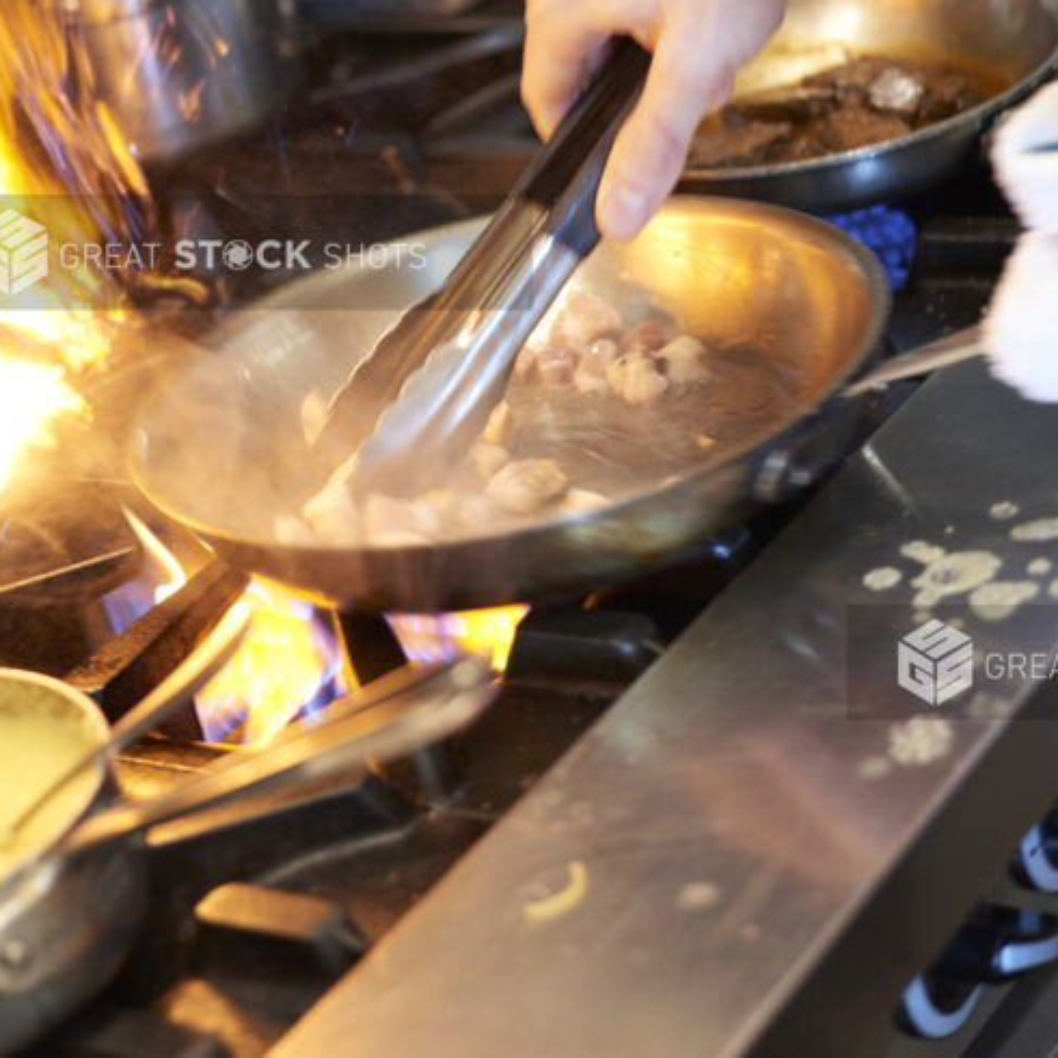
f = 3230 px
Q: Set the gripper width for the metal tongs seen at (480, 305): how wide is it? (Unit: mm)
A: Approx. 35 millimeters
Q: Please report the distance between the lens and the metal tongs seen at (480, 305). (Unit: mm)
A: Approx. 1159 millimeters
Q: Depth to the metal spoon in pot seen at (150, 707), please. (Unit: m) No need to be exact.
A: Approx. 1.04 meters
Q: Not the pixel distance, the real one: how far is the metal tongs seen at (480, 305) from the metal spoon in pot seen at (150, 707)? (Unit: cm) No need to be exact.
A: Approx. 21 centimeters
